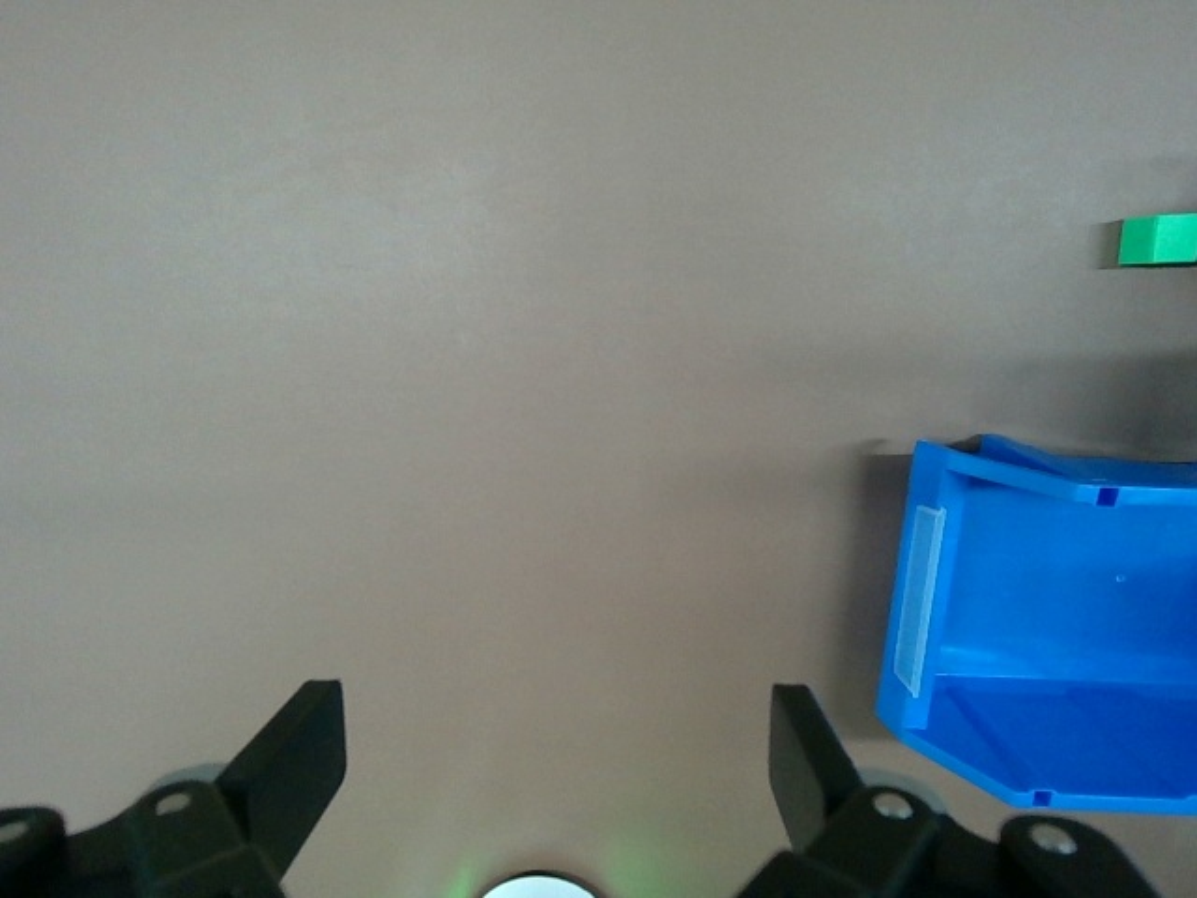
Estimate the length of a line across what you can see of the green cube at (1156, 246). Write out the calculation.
Real span ≈ 3.6 cm
Endpoints: (1156, 216), (1156, 266)
Apparent span = 266 − 216 = 50 px
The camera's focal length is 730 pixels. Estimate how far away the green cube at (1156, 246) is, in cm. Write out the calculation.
Distance from the camera = focal length × real span / apparent span = 730 × 3.6 / 50 = 52.6 cm
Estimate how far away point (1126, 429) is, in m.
0.585
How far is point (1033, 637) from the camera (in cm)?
62.8
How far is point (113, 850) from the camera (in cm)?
10.1
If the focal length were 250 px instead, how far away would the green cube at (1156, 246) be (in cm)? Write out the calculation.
Distance from the camera = focal length × real span / apparent span = 250 × 3.6 / 50 = 18.0 cm
